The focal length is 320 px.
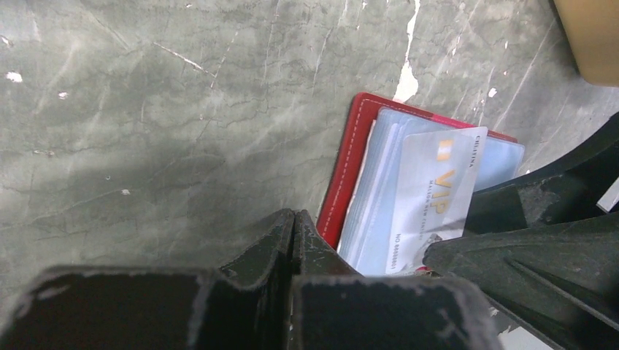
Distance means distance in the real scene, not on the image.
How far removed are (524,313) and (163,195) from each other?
167 millimetres

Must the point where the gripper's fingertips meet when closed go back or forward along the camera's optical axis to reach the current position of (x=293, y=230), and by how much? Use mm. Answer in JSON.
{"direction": "back", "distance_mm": 34}

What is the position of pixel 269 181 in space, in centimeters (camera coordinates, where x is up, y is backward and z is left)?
(-0.2, -14.1, 1.7)

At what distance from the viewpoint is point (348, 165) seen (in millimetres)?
156

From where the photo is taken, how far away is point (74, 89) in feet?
0.311

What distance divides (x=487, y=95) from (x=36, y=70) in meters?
0.224

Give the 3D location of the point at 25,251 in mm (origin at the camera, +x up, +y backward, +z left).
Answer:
(-24, -103, 93)

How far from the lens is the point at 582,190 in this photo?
170 millimetres

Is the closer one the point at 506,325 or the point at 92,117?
the point at 92,117

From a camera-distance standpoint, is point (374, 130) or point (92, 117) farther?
point (374, 130)

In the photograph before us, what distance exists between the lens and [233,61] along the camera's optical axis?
0.380 ft

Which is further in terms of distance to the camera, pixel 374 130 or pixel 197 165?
pixel 374 130

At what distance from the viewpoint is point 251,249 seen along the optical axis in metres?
0.094

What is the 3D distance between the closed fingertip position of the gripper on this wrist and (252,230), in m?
0.021

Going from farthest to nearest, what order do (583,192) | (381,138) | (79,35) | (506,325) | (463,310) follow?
(506,325)
(583,192)
(381,138)
(79,35)
(463,310)

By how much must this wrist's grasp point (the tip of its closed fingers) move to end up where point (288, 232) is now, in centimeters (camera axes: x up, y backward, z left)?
(-0.2, 3.9, 0.1)

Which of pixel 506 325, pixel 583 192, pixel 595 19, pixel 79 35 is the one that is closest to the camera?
pixel 79 35

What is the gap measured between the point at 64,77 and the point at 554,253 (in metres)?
0.194

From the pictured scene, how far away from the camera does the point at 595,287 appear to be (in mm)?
132

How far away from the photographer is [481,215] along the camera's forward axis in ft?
0.624

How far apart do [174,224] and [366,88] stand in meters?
0.105

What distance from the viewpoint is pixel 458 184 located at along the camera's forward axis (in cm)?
17.6

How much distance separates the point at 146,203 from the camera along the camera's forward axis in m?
0.117

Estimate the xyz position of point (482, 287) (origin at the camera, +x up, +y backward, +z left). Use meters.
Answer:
(-0.053, -0.151, -0.084)

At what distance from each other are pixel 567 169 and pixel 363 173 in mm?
115

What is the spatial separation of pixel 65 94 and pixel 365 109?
0.115 meters

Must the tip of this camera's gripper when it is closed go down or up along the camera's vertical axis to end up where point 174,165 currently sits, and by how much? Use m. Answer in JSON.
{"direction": "up", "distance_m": 0.022}
